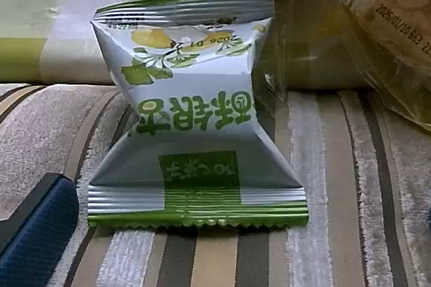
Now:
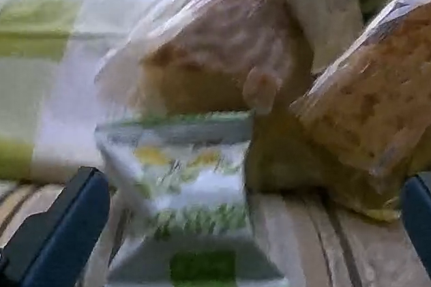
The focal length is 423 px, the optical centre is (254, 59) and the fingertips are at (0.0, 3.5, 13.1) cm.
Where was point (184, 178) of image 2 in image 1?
[182, 59]
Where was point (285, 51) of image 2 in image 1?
out of view
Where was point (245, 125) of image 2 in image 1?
[265, 1]
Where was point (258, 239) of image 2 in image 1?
[272, 140]
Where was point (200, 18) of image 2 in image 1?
out of view
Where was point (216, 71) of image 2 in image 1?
out of view
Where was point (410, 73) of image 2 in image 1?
out of view
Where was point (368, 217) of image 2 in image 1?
[423, 129]
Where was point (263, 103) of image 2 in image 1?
out of view
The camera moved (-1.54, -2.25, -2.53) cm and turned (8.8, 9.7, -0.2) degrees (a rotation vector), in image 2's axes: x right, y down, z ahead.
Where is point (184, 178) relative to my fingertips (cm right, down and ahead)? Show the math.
Match in image 1: (182, 59)
Lens distortion: small
Corrected for the turn = (182, 59) rotated by (-8.8, -9.7, 0.2) degrees = (104, 126)
Parallax in x = 104 − 184 = -80 px
Pixels from centre = 104 − 254 = -150 px
Depth = (focal length × move right − pixels from centre × move ahead) ÷ parallax = (423 × (-1.54) − (-150) × (-2.53)) ÷ (-80) = (-651.42 − 379.5) ÷ (-80) = -1030.92 ÷ (-80) = 12.9 cm
Right of the camera ≈ -2.2 cm
Down from the camera ≈ 3.8 cm
From the fingertips = (right, down, depth) − fingertips = (-2.2, 3.8, 12.9) − (0.0, 3.5, 13.1) = (-2.2, 0.3, -0.2) cm
Between the fingers? maybe
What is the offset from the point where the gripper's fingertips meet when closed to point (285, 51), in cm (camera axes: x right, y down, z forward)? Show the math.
Match in image 1: out of view, so can't triangulate
Estimated depth ≈ 18.4 cm
Right of the camera = (x − centre x) × depth ÷ focal length = (285 − 254) × 18.4 ÷ 423 = 1.3 cm
Down from the camera = (y − centre y) × depth ÷ focal length = (51 − 59) × 18.4 ÷ 423 = -0.3 cm
From the fingertips = (right, down, depth) − fingertips = (1.3, -0.3, 18.4) − (0.0, 3.5, 13.1) = (1.3, -3.8, 5.3) cm
Between the fingers? no
